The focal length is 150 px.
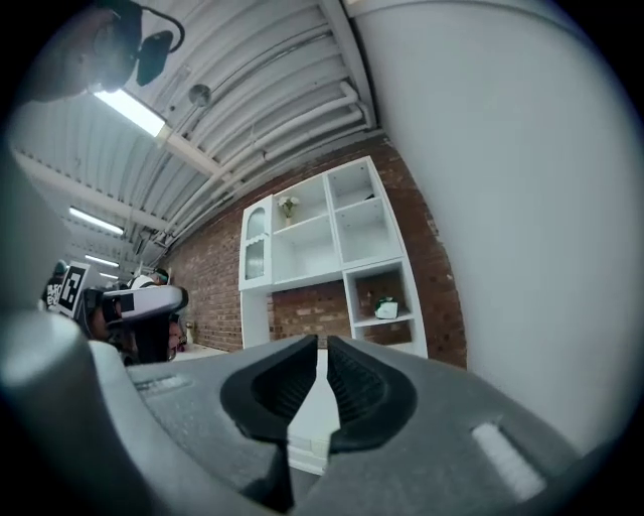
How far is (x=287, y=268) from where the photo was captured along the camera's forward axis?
1035 mm

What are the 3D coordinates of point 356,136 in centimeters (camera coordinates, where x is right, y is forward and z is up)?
(36.6, 137.3, 131.1)

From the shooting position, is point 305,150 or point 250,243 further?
point 305,150

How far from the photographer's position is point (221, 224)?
1.95 m

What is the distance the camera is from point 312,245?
44.48 inches

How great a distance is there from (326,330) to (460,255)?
3.085ft

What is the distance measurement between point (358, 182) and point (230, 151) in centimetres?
175.3

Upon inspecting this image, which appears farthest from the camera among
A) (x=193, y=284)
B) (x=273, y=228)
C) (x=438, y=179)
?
(x=193, y=284)

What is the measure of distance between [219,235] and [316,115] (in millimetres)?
1863

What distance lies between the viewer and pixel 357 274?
0.78 metres

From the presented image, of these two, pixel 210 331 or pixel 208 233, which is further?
pixel 208 233

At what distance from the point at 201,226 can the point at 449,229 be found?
129.51 inches

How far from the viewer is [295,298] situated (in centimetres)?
115.7

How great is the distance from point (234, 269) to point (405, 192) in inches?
70.43

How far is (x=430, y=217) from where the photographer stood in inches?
35.86

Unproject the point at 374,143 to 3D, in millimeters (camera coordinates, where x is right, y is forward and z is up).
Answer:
(513, 1259, 1131)

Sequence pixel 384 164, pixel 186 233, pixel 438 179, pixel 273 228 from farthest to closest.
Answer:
pixel 186 233
pixel 384 164
pixel 273 228
pixel 438 179

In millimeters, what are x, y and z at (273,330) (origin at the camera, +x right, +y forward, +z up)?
(-410, 1173, -591)

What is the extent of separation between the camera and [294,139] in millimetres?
1238

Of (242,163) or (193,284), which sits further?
(193,284)

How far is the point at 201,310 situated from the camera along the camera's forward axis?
1.71m

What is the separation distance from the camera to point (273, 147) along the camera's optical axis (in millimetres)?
1346

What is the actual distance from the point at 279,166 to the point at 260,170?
246 mm
